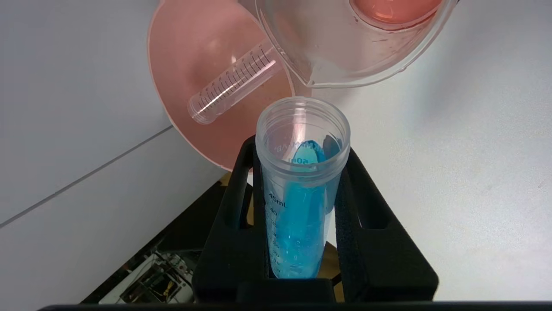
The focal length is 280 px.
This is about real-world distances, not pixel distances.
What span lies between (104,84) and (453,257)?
0.399m

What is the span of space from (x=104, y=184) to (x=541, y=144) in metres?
0.466

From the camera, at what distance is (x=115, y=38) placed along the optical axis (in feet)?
0.902

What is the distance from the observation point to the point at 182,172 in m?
0.579

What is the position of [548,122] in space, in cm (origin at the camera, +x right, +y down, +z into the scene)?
(17.7, -2.0, 17.7)

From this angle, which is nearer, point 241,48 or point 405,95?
point 405,95

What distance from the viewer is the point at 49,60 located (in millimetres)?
236

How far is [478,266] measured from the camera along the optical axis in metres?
0.261

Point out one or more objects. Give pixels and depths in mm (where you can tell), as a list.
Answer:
- empty clear tube [232,81]
- container [345,48]: 223 mm

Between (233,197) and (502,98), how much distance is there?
0.196m

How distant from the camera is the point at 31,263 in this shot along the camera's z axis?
13.92 inches

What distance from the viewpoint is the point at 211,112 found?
260mm

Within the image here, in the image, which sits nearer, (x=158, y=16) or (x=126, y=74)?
(x=158, y=16)

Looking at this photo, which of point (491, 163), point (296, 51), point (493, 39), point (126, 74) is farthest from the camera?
point (126, 74)

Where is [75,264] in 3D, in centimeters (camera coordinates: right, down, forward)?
(-31.4, 17.5, 43.7)

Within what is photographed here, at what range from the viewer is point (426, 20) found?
178mm

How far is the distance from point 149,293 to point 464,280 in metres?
2.412

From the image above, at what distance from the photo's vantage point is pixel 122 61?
297mm
